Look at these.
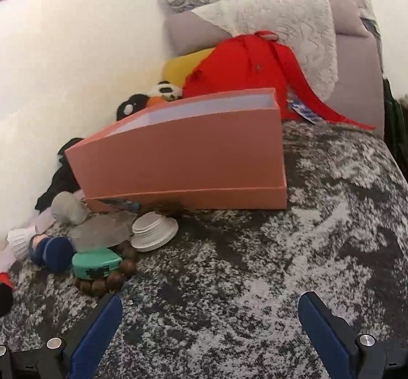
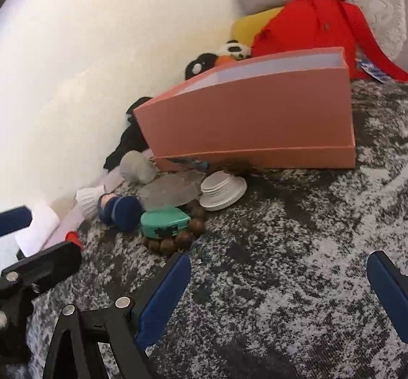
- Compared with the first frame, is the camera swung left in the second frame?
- Yes
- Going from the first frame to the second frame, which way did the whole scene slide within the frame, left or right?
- Right
